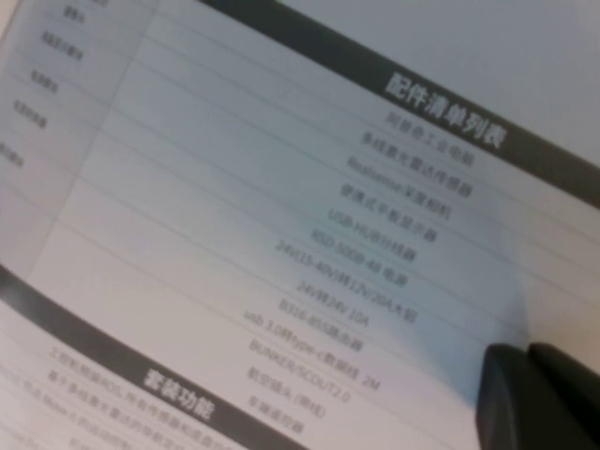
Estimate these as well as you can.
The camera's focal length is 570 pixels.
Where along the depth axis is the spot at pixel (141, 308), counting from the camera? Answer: 0.131 m.
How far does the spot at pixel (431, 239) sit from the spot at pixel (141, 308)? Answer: 0.067 m.
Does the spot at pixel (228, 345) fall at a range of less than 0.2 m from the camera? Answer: Yep.
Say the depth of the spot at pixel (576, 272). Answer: 0.117 m.
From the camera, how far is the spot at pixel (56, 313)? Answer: 0.135 m.
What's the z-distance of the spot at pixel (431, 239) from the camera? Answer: 0.121 m.
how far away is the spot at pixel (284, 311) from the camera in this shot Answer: 0.126 m.
